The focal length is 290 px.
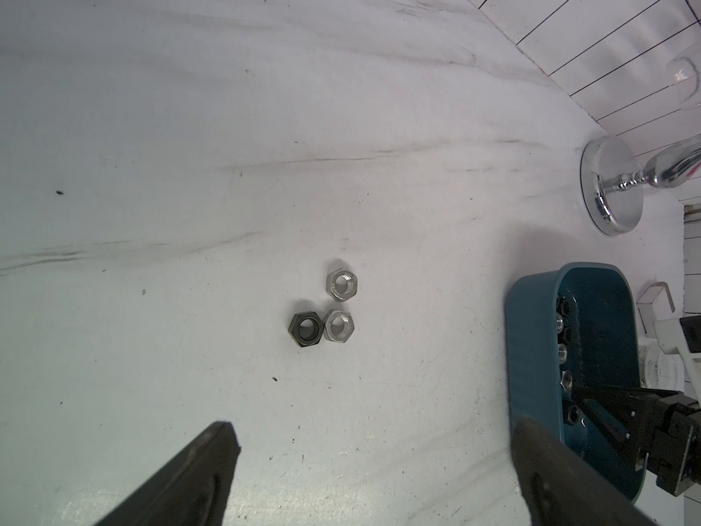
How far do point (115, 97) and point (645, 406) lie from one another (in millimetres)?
478

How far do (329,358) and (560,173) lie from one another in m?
0.41

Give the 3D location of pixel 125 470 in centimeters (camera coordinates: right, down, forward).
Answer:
(-13.4, 11.6, 18.1)

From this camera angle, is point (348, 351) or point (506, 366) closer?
point (348, 351)

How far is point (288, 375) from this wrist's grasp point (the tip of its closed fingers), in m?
0.14

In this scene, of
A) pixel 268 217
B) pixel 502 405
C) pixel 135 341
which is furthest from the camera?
pixel 502 405

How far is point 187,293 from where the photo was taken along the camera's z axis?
0.20m

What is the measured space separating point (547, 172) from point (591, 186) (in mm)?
88

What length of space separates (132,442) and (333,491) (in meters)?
0.14

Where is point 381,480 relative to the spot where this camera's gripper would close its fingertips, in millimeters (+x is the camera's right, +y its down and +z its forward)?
(23, 124, 157)

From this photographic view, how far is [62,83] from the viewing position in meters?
0.18

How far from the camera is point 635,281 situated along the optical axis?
48.0 centimetres

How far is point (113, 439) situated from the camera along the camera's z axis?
0.18m

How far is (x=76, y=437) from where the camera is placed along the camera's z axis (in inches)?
6.82

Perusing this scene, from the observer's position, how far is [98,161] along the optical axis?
0.620 ft

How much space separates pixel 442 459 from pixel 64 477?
279 millimetres

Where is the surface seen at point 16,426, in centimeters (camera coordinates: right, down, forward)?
(-17.7, 8.1, 16.4)

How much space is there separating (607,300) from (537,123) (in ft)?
0.77

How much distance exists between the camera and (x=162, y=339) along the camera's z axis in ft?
0.64

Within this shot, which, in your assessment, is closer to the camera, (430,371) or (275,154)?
(275,154)

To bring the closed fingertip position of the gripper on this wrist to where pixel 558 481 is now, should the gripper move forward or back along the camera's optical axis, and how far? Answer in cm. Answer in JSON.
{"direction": "back", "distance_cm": 2.2}

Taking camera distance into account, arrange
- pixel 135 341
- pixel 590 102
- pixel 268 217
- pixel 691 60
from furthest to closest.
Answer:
pixel 590 102 → pixel 691 60 → pixel 268 217 → pixel 135 341

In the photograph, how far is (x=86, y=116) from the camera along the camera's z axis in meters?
0.19

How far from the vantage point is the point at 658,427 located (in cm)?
24.5

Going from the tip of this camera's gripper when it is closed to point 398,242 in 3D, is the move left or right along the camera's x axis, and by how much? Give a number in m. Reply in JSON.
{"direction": "right", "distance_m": 0.043}

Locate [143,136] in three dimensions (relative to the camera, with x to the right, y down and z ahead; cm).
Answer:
(-13.6, -7.8, 20.0)

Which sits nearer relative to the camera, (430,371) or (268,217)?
(268,217)
